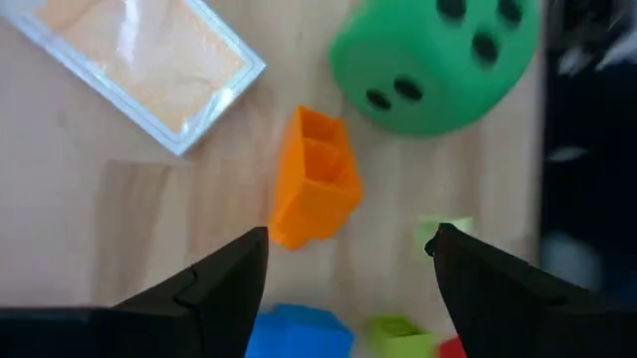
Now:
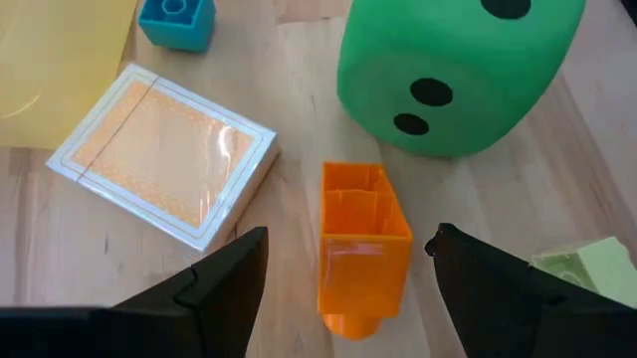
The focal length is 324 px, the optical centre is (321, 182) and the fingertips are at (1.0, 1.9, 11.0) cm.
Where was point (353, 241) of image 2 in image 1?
[321, 188]
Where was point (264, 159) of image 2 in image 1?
[249, 86]
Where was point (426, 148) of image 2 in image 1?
[382, 121]
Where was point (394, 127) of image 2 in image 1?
[365, 96]
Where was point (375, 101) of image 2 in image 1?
[360, 73]
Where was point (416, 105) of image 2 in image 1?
[390, 90]
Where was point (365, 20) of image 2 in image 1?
[385, 13]
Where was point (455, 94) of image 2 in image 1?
[424, 97]
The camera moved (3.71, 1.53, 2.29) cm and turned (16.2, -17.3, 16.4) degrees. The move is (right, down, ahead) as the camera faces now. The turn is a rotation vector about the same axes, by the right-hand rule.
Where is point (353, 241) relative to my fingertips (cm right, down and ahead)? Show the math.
Same point in image 1: (321, 188)
Lens distortion: small
Without the rotation = (321, 188) rotated by (-16.2, 17.3, -16.4) degrees = (440, 269)
Disparity in x = 440 − 353 = 87 px
Pixels from centre = 440 − 321 = 119 px
Depth = (focal length × move right − pixels from centre × move ahead) / disparity = (324 × 3.71 − 119 × 2.29) / 87 = (1202.04 − 272.51) / 87 = 929.53 / 87 = 10.7 cm
Right of the camera = (x − centre x) × depth / focal length = (353 − 321) × 10.7 / 324 = 1.1 cm
Down from the camera = (y − centre y) × depth / focal length = (241 − 182) × 10.7 / 324 = 1.9 cm
Offset = (right, down, depth) − fingertips = (1.1, 1.9, 10.7) − (1.0, 1.9, 11.0) = (0.1, 0.0, -0.3) cm
Between the fingers? yes
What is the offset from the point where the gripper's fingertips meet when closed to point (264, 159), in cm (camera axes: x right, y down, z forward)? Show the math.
Same point in image 1: (249, 86)
Lens distortion: small
Without the rotation = (249, 86) rotated by (-16.2, 17.3, -16.4) degrees = (338, 190)
Disparity in x = 338 − 264 = 74 px
Pixels from centre = 338 − 321 = 17 px
Depth = (focal length × move right − pixels from centre × move ahead) / disparity = (324 × 3.71 − 17 × 2.29) / 74 = (1202.04 − 38.93) / 74 = 1163.11 / 74 = 15.7 cm
Right of the camera = (x − centre x) × depth / focal length = (264 − 321) × 15.7 / 324 = -2.8 cm
Down from the camera = (y − centre y) × depth / focal length = (159 − 182) × 15.7 / 324 = -1.1 cm
Offset = (right, down, depth) − fingertips = (-2.8, -1.1, 15.7) − (1.0, 1.9, 11.0) = (-3.8, -3.0, 4.7) cm
Between the fingers? no
